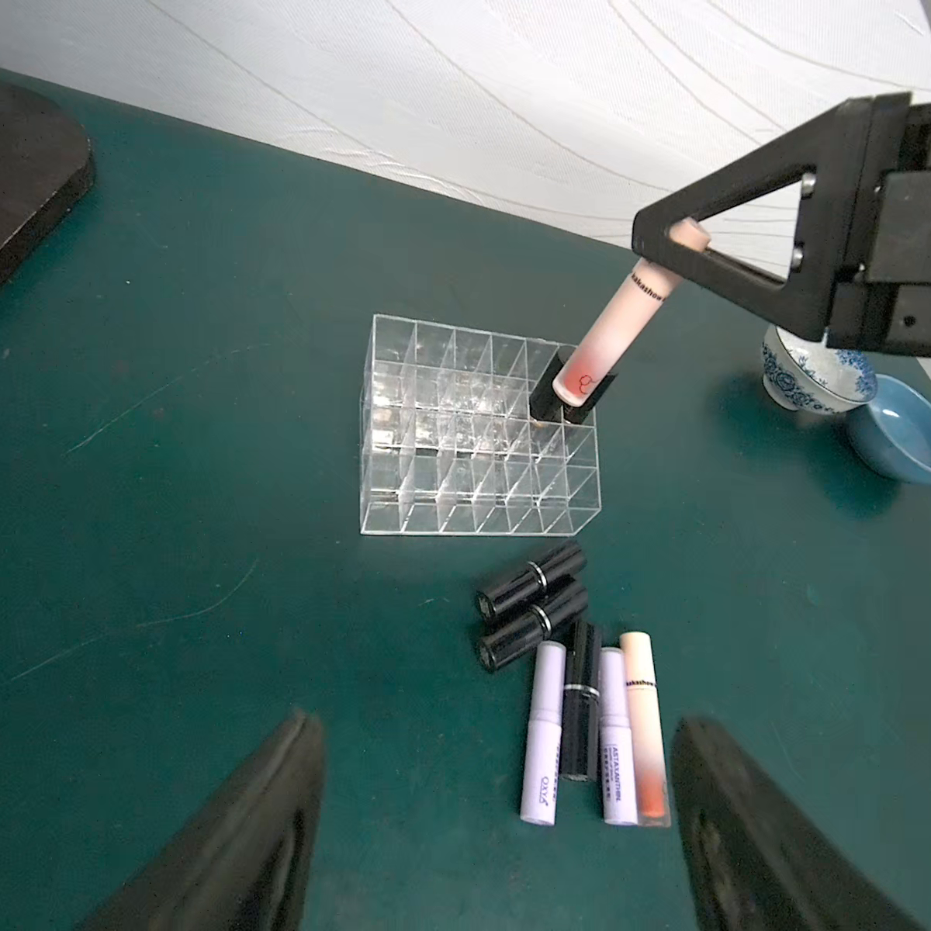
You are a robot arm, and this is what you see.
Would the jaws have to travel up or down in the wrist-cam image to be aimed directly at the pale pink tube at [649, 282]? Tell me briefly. Up, in the camera frame.
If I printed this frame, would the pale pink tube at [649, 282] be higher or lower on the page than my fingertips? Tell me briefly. In the frame, the pale pink tube at [649, 282] appears higher than the fingertips.
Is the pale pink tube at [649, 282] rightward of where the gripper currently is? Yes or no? yes
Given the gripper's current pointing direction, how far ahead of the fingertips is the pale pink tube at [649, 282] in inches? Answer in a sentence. It's 5.8 inches.
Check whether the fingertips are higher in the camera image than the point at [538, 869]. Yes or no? Yes.
